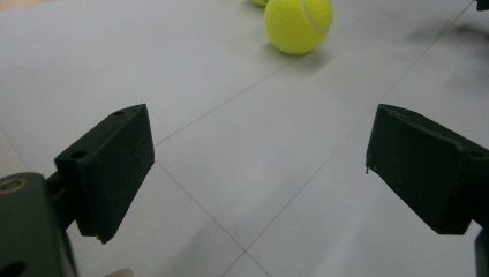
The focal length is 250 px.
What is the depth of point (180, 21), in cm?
30.3
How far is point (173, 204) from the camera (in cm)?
14.1
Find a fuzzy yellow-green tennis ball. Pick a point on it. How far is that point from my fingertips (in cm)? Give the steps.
Where the fingertips would meet: pixel (255, 127), depth ≈ 10.8 cm
Fuzzy yellow-green tennis ball: pixel (298, 19), depth ≈ 22.2 cm
Forward = object depth − fingertip depth = 22.2 − 10.8 = 11.4 cm
Right of the fingertips ≈ 4.3 cm
Down from the fingertips ≈ -10.2 cm
Total distance = √(forward² + right² + down²) = √(11.4² + 4.3² + (-10.2)²) = 15.9 cm
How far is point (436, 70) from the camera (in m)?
0.26
